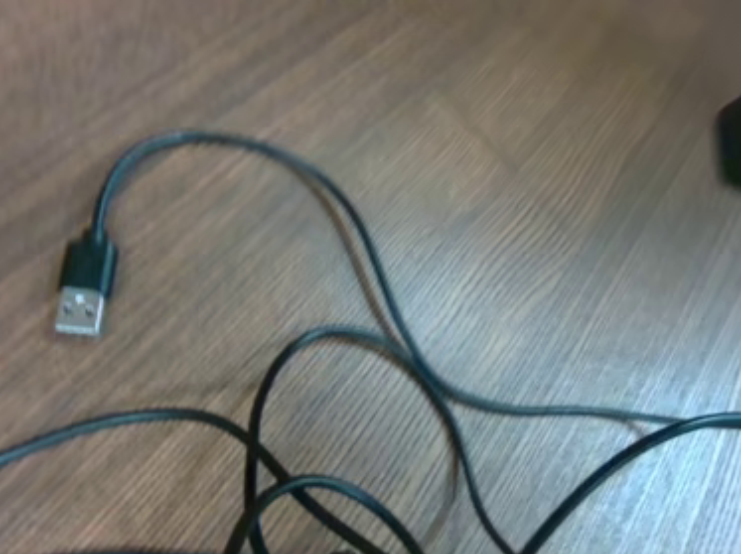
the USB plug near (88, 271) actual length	1.2 inches
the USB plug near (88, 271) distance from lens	7.8 inches
